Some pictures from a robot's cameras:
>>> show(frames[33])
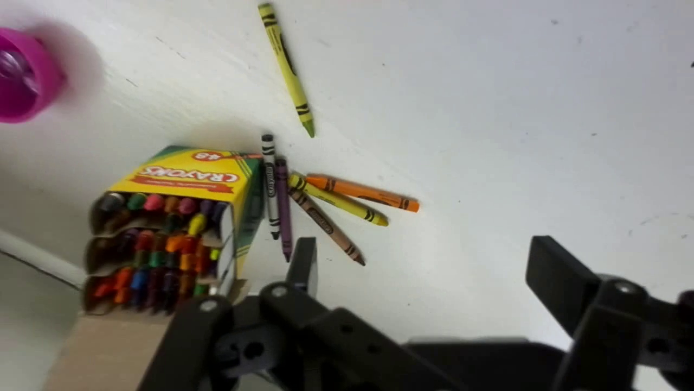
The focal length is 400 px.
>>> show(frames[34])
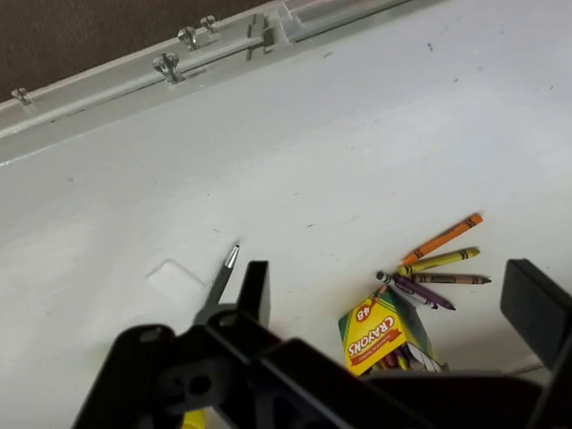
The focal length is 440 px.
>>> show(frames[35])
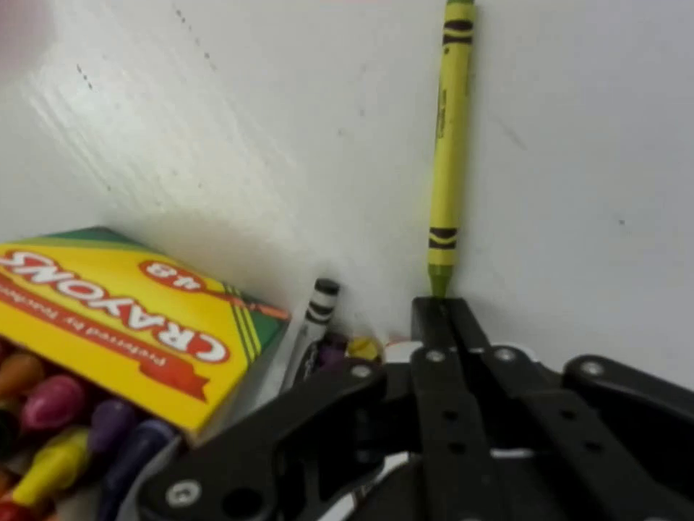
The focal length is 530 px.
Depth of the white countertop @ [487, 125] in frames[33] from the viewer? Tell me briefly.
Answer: 28.9 cm.
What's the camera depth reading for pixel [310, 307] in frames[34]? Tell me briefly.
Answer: Roughly 47.9 cm from the viewpoint.
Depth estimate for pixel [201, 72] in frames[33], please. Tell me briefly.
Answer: Looks like 27.6 cm.
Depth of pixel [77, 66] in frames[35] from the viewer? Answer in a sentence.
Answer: The camera is 17.1 cm from pixel [77, 66] in frames[35].
